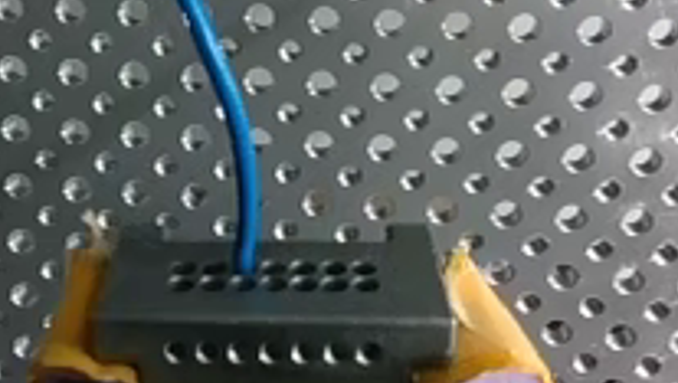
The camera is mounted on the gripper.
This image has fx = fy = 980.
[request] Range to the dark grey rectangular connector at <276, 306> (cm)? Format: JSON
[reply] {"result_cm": 11.3}
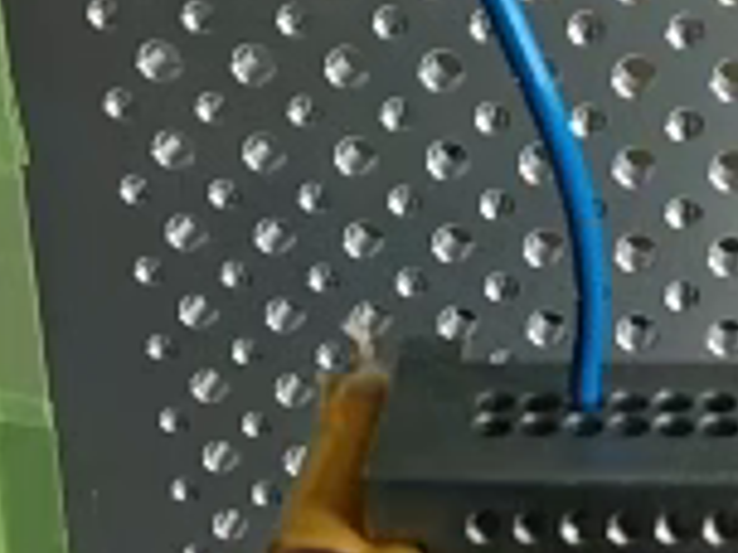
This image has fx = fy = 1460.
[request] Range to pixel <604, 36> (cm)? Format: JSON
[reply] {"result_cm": 28.7}
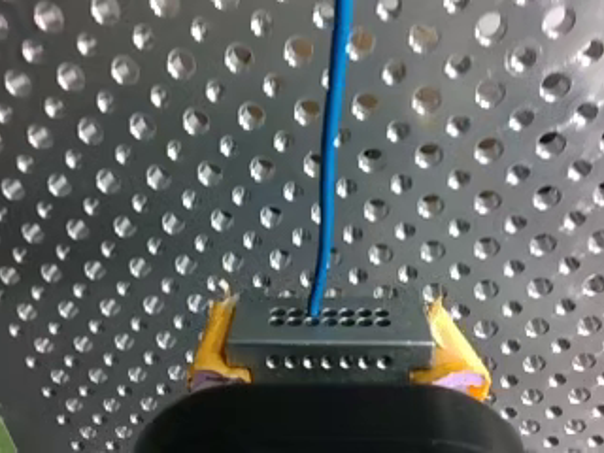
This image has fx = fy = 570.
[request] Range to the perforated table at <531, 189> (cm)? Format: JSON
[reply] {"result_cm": 20.0}
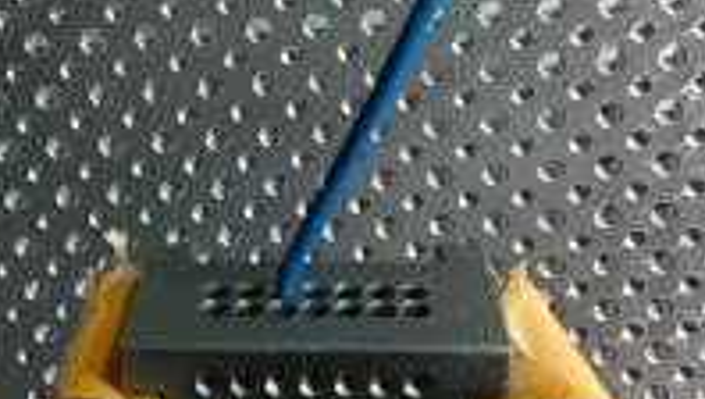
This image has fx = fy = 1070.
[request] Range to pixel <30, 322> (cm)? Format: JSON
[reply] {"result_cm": 42.5}
